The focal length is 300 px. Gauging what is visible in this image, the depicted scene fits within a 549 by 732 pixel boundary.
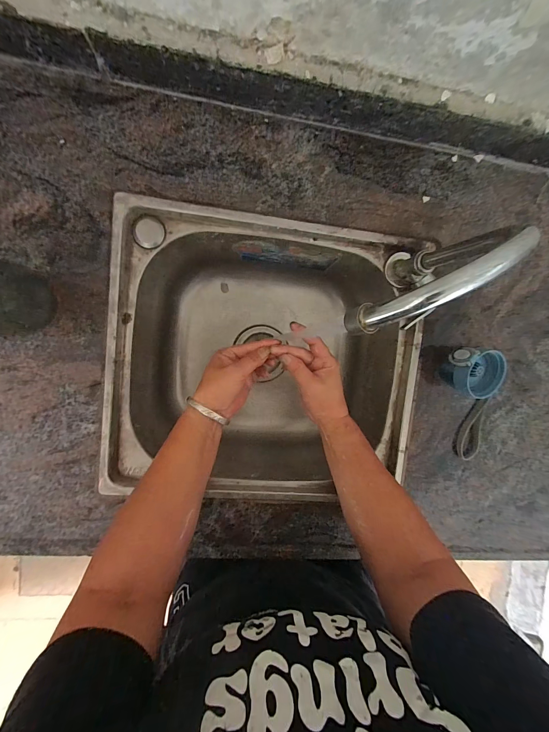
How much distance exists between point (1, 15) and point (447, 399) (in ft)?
2.150

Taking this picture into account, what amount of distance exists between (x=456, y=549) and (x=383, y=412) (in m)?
0.247

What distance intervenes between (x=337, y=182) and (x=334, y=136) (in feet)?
0.183

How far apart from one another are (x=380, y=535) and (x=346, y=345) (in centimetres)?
32.3

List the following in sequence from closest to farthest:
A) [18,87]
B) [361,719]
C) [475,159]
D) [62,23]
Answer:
[361,719] < [62,23] < [18,87] < [475,159]

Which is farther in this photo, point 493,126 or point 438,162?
point 438,162

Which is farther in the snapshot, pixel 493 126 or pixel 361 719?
pixel 493 126

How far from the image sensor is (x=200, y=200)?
366 millimetres

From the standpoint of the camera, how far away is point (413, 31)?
0.905 ft

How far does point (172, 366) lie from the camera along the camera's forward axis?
1.732 feet

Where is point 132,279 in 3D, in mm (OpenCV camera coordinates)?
(-179, -110, 374)

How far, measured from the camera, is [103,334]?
0.367 metres

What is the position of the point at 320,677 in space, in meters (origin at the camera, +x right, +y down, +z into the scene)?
(0.034, 0.231, 0.220)

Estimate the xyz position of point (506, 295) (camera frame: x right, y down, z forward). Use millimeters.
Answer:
(337, -102, 430)

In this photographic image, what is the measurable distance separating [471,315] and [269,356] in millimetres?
296

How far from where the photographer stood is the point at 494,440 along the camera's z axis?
452 mm

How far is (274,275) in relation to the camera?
559mm

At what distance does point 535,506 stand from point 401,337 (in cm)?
36.0

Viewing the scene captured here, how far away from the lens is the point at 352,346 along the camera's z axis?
1.817ft

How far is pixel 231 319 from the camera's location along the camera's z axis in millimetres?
565

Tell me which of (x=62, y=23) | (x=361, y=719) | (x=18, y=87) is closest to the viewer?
(x=361, y=719)

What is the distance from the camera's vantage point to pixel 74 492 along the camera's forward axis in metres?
0.384
